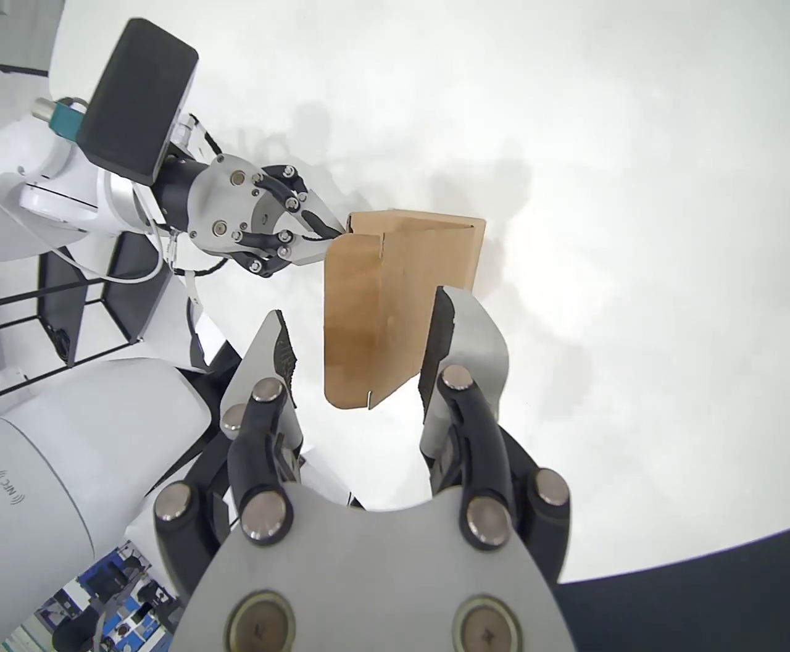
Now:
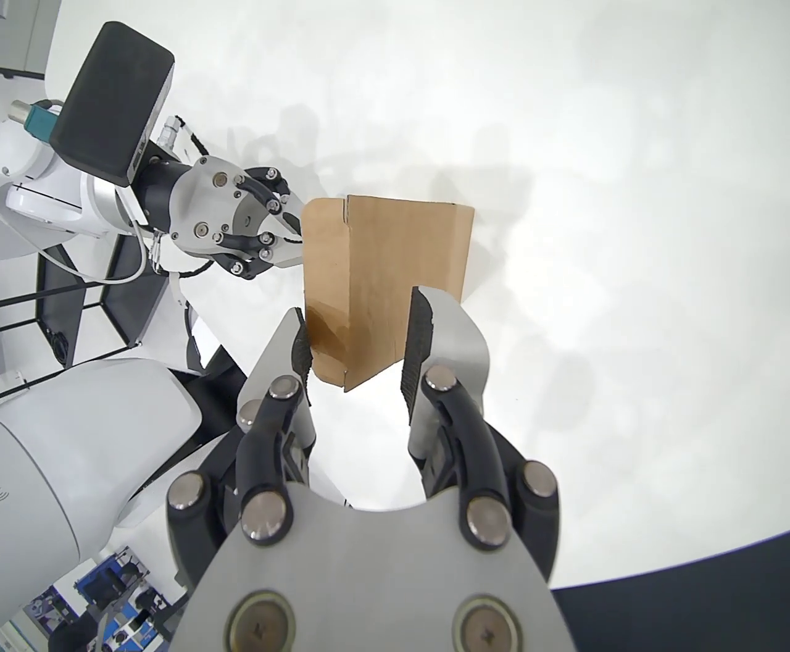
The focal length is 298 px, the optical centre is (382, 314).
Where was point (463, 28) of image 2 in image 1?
[477, 29]
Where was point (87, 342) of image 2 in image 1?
[89, 339]
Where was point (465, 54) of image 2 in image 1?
[478, 55]
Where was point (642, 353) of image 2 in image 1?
[649, 352]
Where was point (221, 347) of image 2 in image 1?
[227, 343]
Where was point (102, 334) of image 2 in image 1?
[104, 331]
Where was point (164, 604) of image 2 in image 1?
[166, 597]
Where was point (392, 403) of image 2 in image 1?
[401, 400]
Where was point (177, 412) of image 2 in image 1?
[185, 411]
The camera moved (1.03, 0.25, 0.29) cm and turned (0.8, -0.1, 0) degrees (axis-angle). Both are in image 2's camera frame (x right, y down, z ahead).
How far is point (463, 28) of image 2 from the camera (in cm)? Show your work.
Match in image 1: (477, 29)
Lens distortion: too large to triangulate
Estimated depth ≈ 19.2 cm
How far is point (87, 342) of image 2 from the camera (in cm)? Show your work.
Match in image 1: (89, 339)
Lens distortion: too large to triangulate
Estimated depth ≈ 190.0 cm
